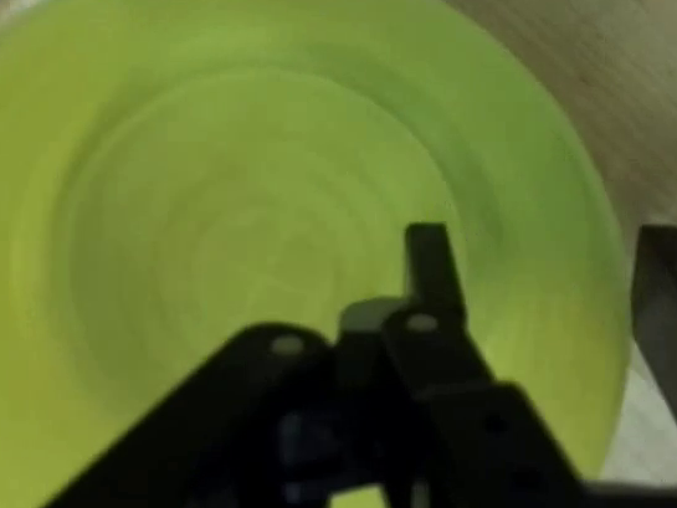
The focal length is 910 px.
**Question:** Which is at a greater distance from the camera, the spot at (201, 225) or the spot at (560, 461)? Format: JSON
**Answer:** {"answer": "spot at (201, 225)"}

**Question:** distance the translucent yellow-green plastic bowl at (213, 154) and the spot at (560, 36)
(in centimetres) Format: JSON
**Answer:** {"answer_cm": 7}

**Question:** From the camera, how far is the translucent yellow-green plastic bowl at (213, 154)? (in centimetres) Format: JSON
**Answer:** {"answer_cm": 18}

